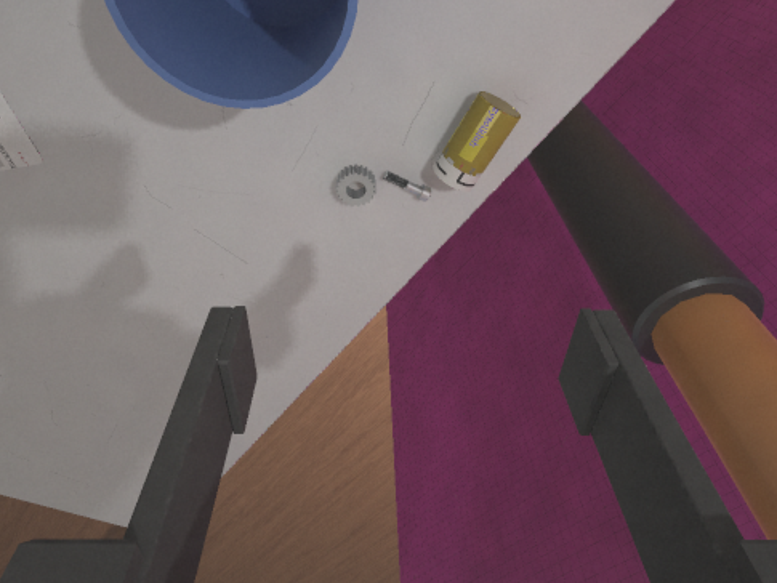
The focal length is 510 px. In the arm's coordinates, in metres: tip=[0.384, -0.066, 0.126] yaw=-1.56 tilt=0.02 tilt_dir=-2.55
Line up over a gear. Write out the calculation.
Gear: pixel (356, 194)
Where the gripper would land: (384, 71)
Error right in the picture ≈ -0.015 m
Error up in the picture ≈ -0.074 m
Picture right, in the arm's axes = (cos(yaw), sin(yaw)) = (cos(-1.56), sin(-1.56)) = (0.011, -1.000)
Picture up, in the arm's axes = (-sin(yaw), cos(yaw)) = (1.000, 0.011)
Move = error right × picture right + error up × picture up = -0.015 × (0.011, -1.000) + (-0.074) × (1.000, 0.011) = (-0.074, 0.014) m
Target = tip + move = (0.384, -0.066) + (-0.074, 0.014) = (0.310, -0.052) m
Length of the move = √((-0.074)² + 0.014²) = 0.075 m
Already lined up (within 0.02 m)? 0.075 ≥ 0.02, so no
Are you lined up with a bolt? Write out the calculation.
Bolt: pixel (409, 186)
Where the gripper would land: (384, 71)
Error right in the picture ≈ 0.016 m
Error up in the picture ≈ -0.067 m
Picture right, in the arm's axes = (cos(yaw), sin(yaw)) = (cos(-1.56), sin(-1.56)) = (0.011, -1.000)
Picture up, in the arm's axes = (-sin(yaw), cos(yaw)) = (1.000, 0.011)
Move = error right × picture right + error up × picture up = 0.016 × (0.011, -1.000) + (-0.067) × (1.000, 0.011) = (-0.067, -0.017) m
Target = tip + move = (0.384, -0.066) + (-0.067, -0.017) = (0.317, -0.083) m
Length of the move = √((-0.067)² + (-0.017)²) = 0.069 m
Lined up (within 0.02 m)? 0.069 ≥ 0.02, so no
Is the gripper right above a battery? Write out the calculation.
Battery: pixel (476, 141)
Where the gripper would land: (384, 71)
Error right in the picture ≈ 0.049 m
Error up in the picture ≈ -0.029 m
Picture right, in the arm's axes = (cos(yaw), sin(yaw)) = (cos(-1.56), sin(-1.56)) = (0.011, -1.000)
Picture up, in the arm's axes = (-sin(yaw), cos(yaw)) = (1.000, 0.011)
Move = error right × picture right + error up × picture up = 0.049 × (0.011, -1.000) + (-0.029) × (1.000, 0.011) = (-0.028, -0.049) m
Target = tip + move = (0.384, -0.066) + (-0.028, -0.049) = (0.356, -0.115) m
Length of the move = √((-0.028)² + (-0.049)²) = 0.056 m
Lined up (within 0.02 m)? 0.056 ≥ 0.02, so no
